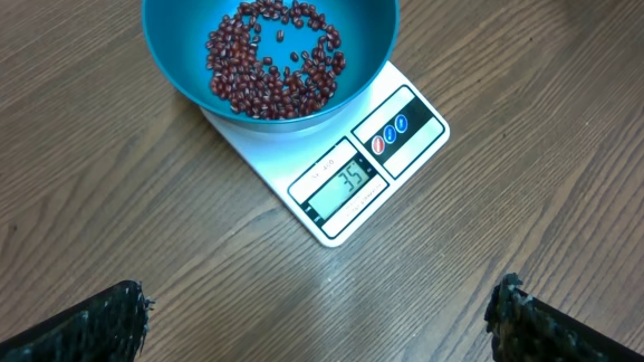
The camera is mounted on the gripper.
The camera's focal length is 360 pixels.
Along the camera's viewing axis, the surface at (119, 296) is 86 millimetres out.
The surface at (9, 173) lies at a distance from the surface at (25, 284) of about 93 millimetres.
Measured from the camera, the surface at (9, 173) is 299 millimetres away.
